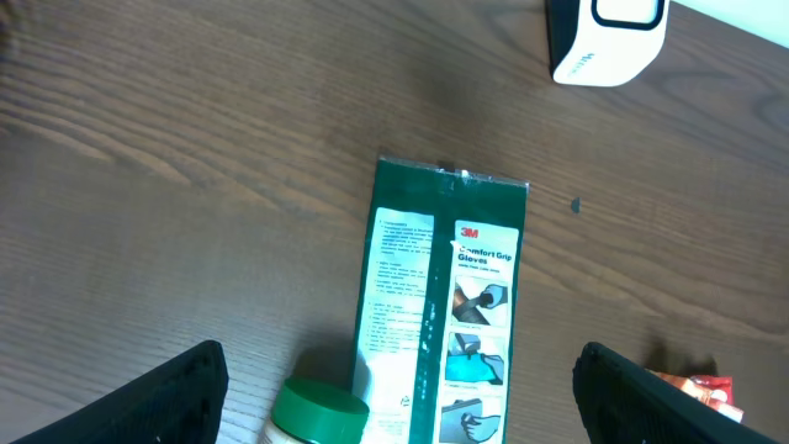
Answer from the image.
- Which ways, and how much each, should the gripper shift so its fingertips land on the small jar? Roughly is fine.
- 5 cm to the left, 15 cm down and 10 cm forward
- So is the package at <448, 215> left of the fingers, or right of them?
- right
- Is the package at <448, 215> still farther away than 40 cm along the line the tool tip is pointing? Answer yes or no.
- no
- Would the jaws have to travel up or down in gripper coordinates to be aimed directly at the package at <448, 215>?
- down
